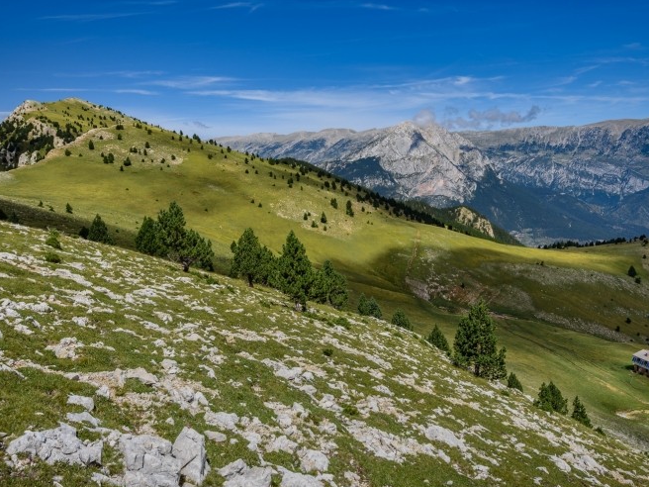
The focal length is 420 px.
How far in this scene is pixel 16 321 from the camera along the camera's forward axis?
19890 millimetres

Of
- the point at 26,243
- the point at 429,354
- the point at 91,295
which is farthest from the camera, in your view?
the point at 429,354

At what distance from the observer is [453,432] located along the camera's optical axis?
26739 millimetres

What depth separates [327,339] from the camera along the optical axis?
3789cm

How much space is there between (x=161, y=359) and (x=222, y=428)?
19.2 ft

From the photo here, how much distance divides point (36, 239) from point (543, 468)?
42317 millimetres

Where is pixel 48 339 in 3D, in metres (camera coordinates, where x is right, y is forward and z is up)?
(-12.65, 19.49, -4.43)

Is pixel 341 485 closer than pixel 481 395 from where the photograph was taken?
Yes

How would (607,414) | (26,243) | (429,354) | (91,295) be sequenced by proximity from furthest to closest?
(607,414) > (429,354) > (26,243) > (91,295)

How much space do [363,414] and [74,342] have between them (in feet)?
51.4

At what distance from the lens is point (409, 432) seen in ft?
79.8

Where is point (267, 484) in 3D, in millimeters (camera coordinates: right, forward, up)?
(-2097, 15382, -8945)

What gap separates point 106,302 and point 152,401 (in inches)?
462

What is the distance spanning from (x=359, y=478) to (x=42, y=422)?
12571mm

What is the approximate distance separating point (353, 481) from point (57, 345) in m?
14.6

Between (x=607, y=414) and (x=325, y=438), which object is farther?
(x=607, y=414)

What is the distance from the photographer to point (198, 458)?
15.0 meters

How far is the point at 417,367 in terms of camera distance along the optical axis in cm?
4079

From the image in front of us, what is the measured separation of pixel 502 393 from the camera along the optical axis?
44045mm

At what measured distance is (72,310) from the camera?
23.6 metres

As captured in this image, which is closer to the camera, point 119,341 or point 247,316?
point 119,341

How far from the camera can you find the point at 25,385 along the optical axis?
1537 cm

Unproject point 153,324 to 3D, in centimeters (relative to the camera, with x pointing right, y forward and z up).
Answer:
(-1062, 2631, -508)
